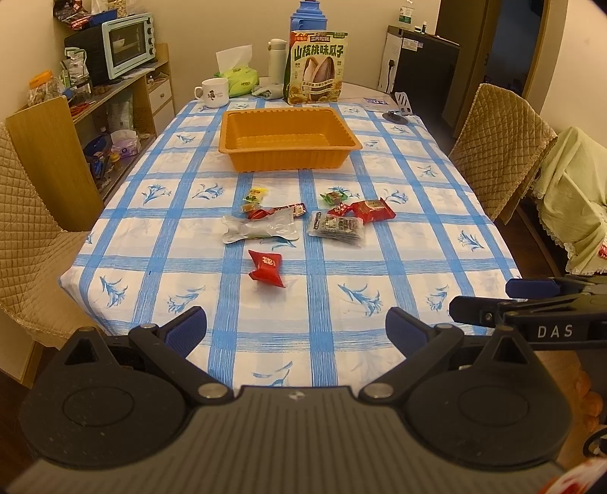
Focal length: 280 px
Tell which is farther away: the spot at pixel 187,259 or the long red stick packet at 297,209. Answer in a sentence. The farther one is the long red stick packet at 297,209.
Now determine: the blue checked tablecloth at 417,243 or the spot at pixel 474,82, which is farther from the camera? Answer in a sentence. That would be the spot at pixel 474,82.
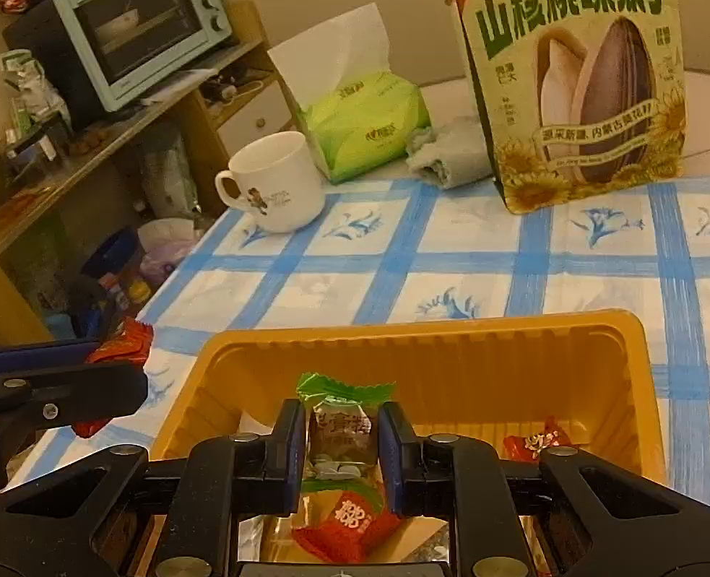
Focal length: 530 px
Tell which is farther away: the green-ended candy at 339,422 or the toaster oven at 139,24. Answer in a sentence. The farther one is the toaster oven.
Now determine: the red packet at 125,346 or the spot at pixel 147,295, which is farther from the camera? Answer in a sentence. That would be the spot at pixel 147,295.
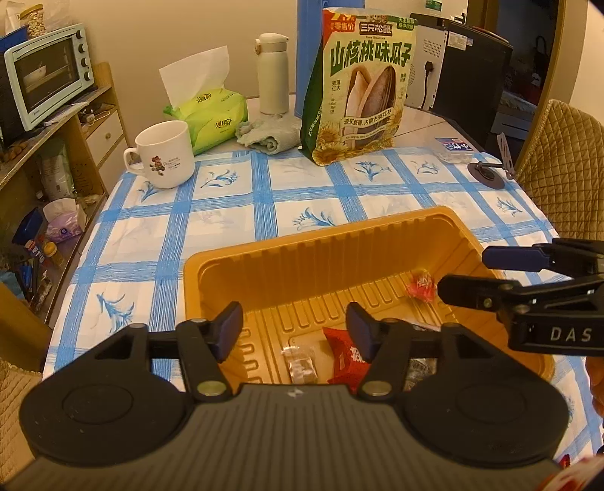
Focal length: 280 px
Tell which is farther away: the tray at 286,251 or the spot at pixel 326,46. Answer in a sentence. The farther one is the spot at pixel 326,46.
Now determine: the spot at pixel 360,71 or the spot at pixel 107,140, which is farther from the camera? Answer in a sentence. That would be the spot at pixel 107,140.
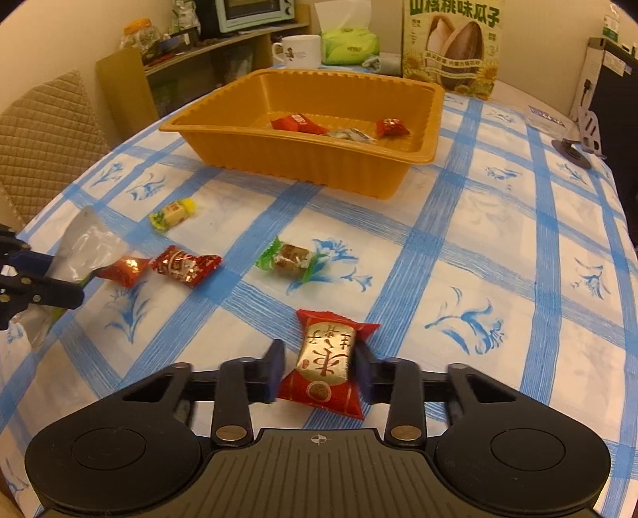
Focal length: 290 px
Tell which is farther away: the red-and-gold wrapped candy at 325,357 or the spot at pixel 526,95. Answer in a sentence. The farther one is the spot at pixel 526,95.
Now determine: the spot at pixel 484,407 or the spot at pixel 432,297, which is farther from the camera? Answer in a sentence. That would be the spot at pixel 432,297.
